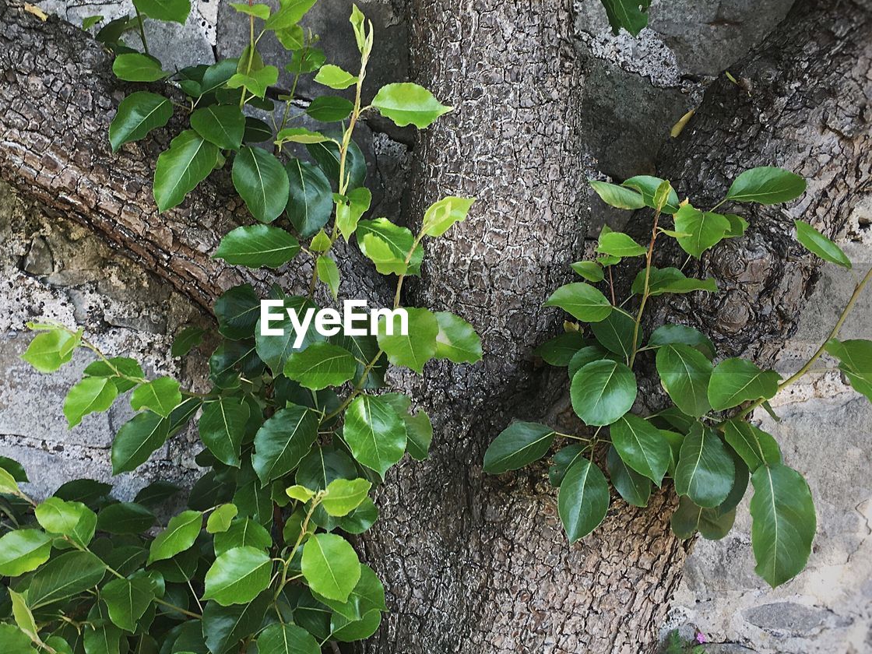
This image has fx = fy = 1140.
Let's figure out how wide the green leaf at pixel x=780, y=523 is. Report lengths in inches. Probably around 1.6 in.
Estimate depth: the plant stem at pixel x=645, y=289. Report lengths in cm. About 74.6 cm.
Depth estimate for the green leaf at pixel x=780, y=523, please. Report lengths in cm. Roughly 70.8 cm from the viewpoint.
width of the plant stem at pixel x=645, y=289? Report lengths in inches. 0.1 in, roughly.
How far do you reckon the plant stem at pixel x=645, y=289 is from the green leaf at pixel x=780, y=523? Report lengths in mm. 169 mm or so.
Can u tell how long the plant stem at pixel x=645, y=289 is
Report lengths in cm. It measures roughly 10.5 cm.
